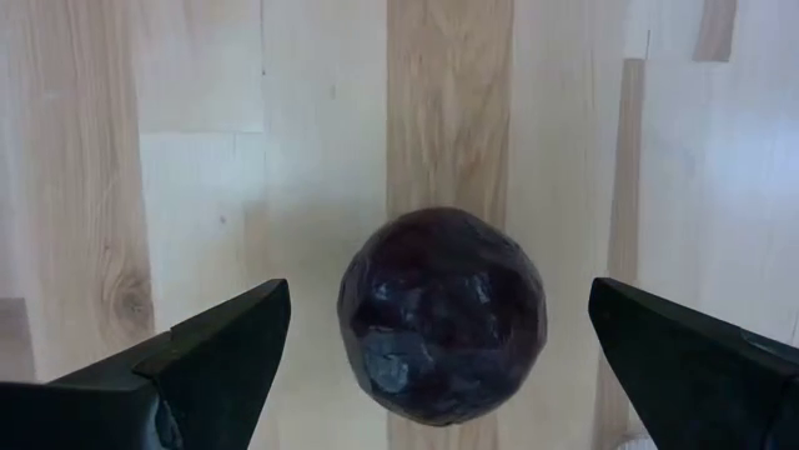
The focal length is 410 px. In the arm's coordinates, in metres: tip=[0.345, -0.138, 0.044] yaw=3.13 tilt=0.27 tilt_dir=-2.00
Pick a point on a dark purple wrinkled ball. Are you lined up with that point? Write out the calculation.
Dark purple wrinkled ball: at (442, 306)
Where the gripper would land: (441, 300)
Offset right in the image ≈ -0.001 m
Offset up in the image ≈ 0.000 m
Image right, in the arm's axes = (cos(yaw), sin(yaw)) = (cos(3.13), sin(3.13)) = (-1.000, 0.012)
Image up, in the arm's axes = (-sin(yaw), cos(yaw)) = (-0.012, -1.000)
Move = offset right * image right + offset up * image up = -0.001 * (-1.000, 0.012) + 0.000 * (-0.012, -1.000) = (0.001, 0.000) m
New position = tip + move = (0.345, -0.138) + (0.001, 0.000) = (0.346, -0.138) m
Distance to move = sqrt(0.001^2 + 0.000^2) = 0.001 m
Lined up (within 0.02 m)? 0.001 < 0.02, so yes
